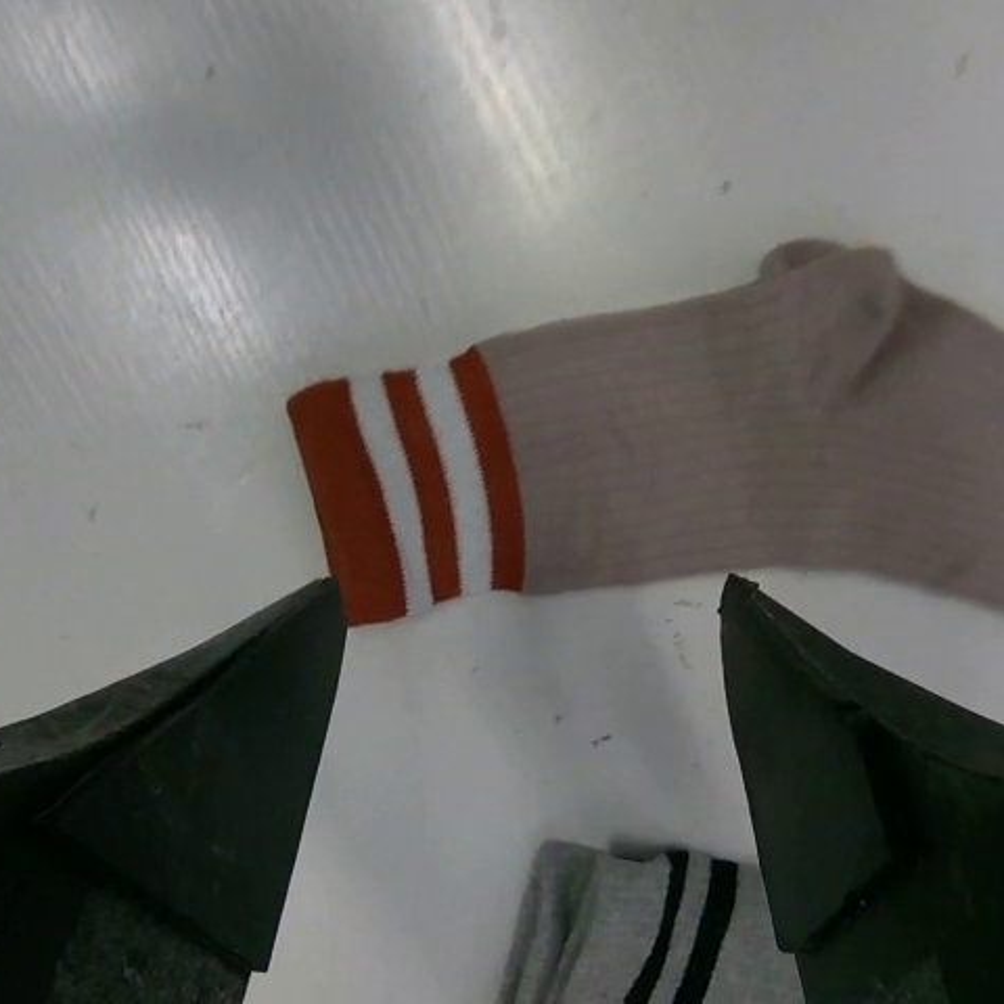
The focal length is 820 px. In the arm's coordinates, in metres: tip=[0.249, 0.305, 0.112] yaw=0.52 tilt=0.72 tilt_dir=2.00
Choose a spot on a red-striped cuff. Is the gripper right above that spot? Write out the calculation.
Red-striped cuff: pixel (406, 450)
Where the gripper would land: (517, 509)
Error right in the image ≈ -0.031 m
Error up in the image ≈ 0.018 m
Image right, in the arm's axes = (cos(yaw), sin(yaw)) = (cos(0.52), sin(0.52)) = (0.868, 0.497)
Image up, in the arm's axes = (-sin(yaw), cos(yaw)) = (-0.497, 0.868)
Move = error right × image right + error up × image up = -0.031 × (0.868, 0.497) + 0.018 × (-0.497, 0.868) = (-0.036, 0.000) m
Goal = tip + move = (0.249, 0.305) + (-0.036, 0.000) = (0.213, 0.305) m
Distance to move = √((-0.036)² + 0.000²) = 0.036 m
Lined up (within 0.02 m)? 0.036 ≥ 0.02, so no
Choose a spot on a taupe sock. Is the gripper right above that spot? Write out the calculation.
Taupe sock: pixel (816, 417)
Where the gripper would land: (517, 509)
Error right in the image ≈ 0.087 m
Error up in the image ≈ 0.026 m
Image right, in the arm's axes = (cos(yaw), sin(yaw)) = (cos(0.52), sin(0.52)) = (0.868, 0.497)
Image up, in the arm's axes = (-sin(yaw), cos(yaw)) = (-0.497, 0.868)
Move = error right × image right + error up × image up = 0.087 × (0.868, 0.497) + 0.026 × (-0.497, 0.868) = (0.063, 0.066) m
Goal = tip + move = (0.249, 0.305) + (0.063, 0.066) = (0.312, 0.371) m
Distance to move = √(0.063² + 0.066²) = 0.091 m
Lined up (within 0.02 m)? 0.091 ≥ 0.02, so no
